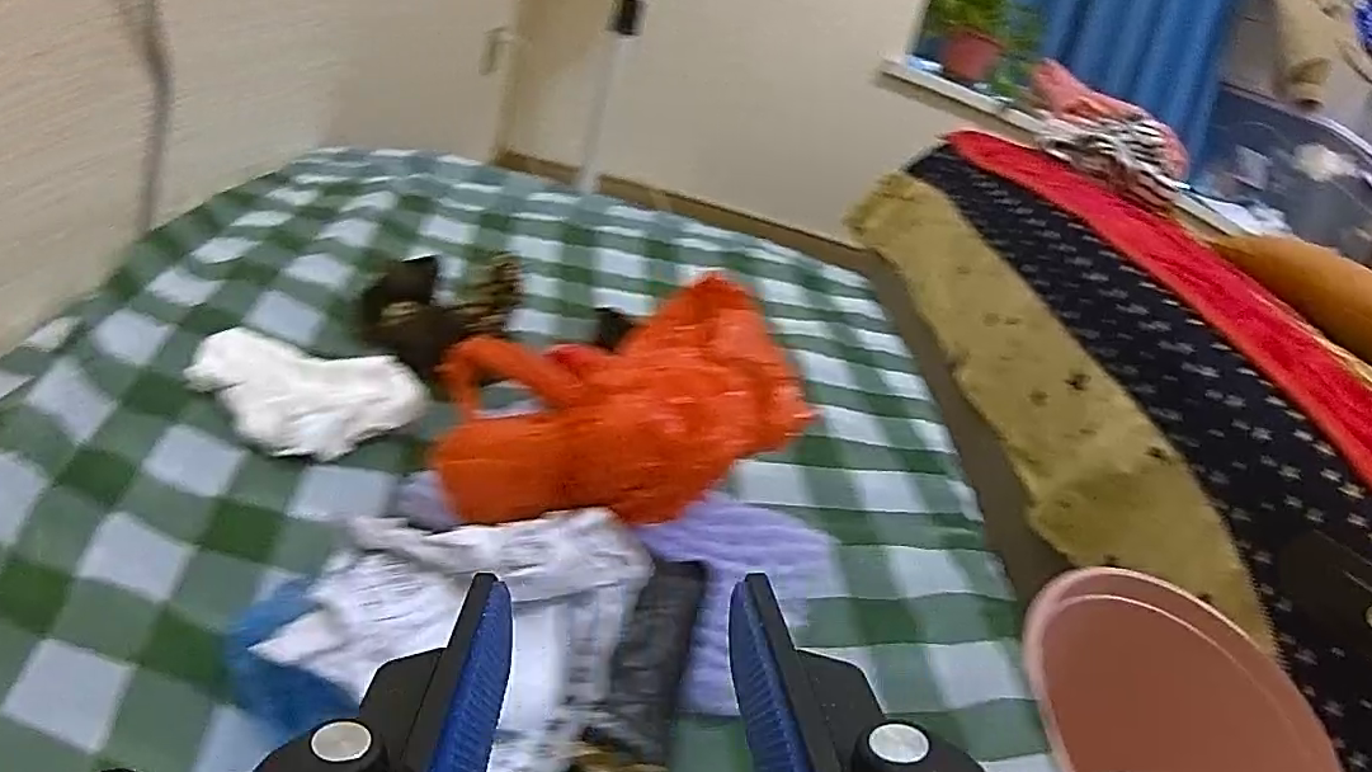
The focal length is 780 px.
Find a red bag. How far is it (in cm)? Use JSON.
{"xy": [640, 427], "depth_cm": 21.8}
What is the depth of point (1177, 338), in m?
0.511
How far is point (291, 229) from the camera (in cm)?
44.4
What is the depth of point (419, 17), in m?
0.788
